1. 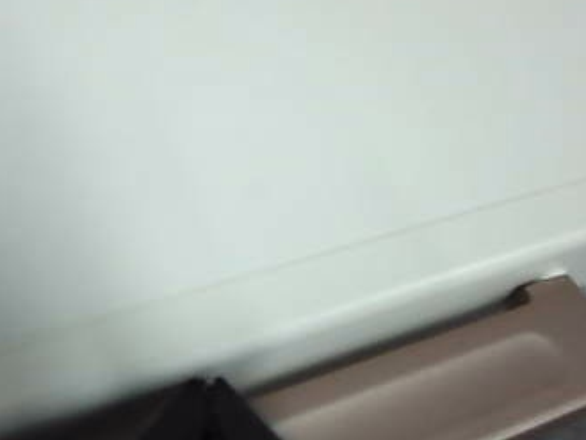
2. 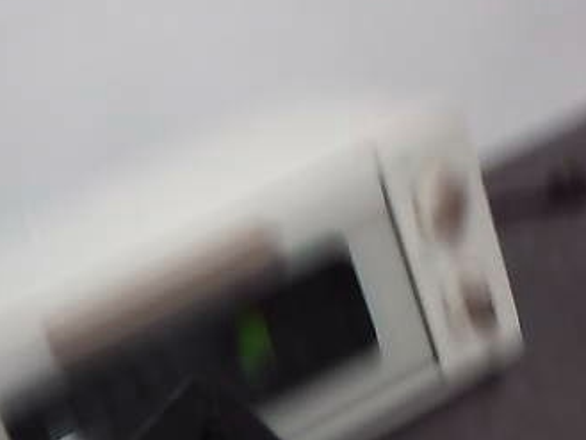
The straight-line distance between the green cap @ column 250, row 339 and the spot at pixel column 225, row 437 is 14.7 inches.
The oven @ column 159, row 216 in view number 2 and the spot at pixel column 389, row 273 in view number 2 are 5.7 inches apart.
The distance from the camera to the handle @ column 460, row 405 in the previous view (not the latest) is 6.0 inches.
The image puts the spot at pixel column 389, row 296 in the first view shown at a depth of 5.8 inches.
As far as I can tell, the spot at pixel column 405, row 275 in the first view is 5.9 inches from the camera.
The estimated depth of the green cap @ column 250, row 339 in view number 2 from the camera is 18.8 inches.
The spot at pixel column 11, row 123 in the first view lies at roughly 5.8 inches from the camera.
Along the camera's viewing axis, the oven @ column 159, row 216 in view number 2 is 18.6 inches out.
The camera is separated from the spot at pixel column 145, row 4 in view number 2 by 30.0 inches.
